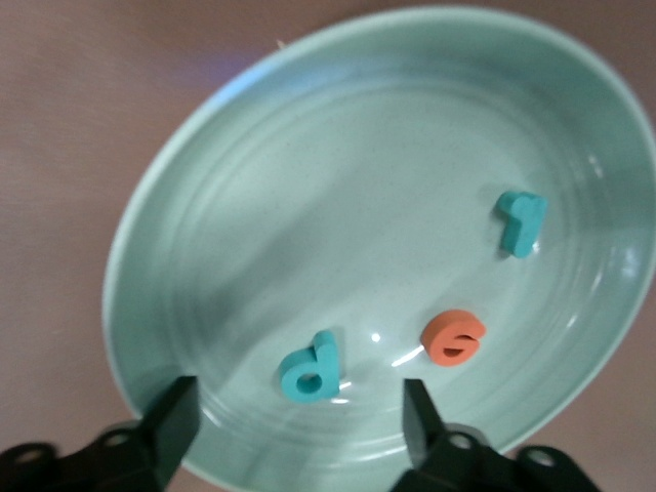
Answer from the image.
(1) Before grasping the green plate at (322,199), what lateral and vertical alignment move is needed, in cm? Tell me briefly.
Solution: 0.8 centimeters right and 7.9 centimeters up, roughly.
